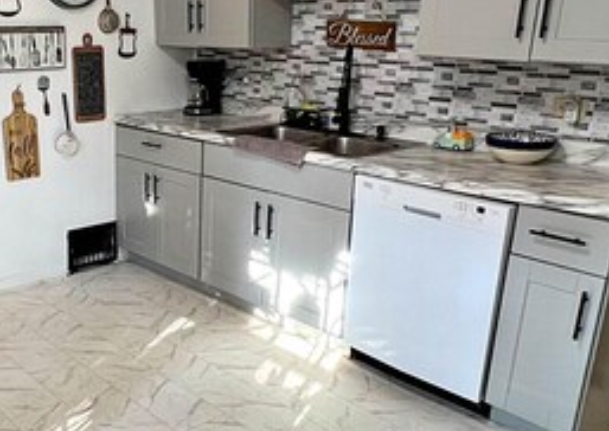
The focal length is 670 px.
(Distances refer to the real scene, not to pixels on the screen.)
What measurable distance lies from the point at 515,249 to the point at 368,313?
0.69m

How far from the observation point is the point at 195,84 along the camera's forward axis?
3917 mm

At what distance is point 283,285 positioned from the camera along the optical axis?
3.14 m

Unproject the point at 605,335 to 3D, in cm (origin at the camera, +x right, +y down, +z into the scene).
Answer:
(95, 39, 230)

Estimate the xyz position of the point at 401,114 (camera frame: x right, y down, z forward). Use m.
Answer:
(0.44, -0.48, 3.28)

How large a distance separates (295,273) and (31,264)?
1.53 m

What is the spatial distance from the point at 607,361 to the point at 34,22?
2.95 m

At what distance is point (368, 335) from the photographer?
2814 mm

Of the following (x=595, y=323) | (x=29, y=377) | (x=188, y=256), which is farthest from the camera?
(x=188, y=256)

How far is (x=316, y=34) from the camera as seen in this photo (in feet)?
11.5

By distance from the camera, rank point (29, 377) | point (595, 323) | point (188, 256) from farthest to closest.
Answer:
point (188, 256), point (29, 377), point (595, 323)

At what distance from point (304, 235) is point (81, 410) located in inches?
46.9

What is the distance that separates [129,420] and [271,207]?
3.79ft

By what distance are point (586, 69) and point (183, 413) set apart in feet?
6.65

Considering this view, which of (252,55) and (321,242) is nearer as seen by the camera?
(321,242)

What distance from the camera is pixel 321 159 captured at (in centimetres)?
285

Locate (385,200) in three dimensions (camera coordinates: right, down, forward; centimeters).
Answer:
(29, -6, 264)

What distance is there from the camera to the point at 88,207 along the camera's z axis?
3732 millimetres

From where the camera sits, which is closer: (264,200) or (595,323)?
(595,323)

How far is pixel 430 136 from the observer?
3.16m

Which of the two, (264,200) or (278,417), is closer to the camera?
(278,417)

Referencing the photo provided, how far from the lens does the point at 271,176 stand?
305 centimetres

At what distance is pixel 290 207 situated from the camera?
3015 mm
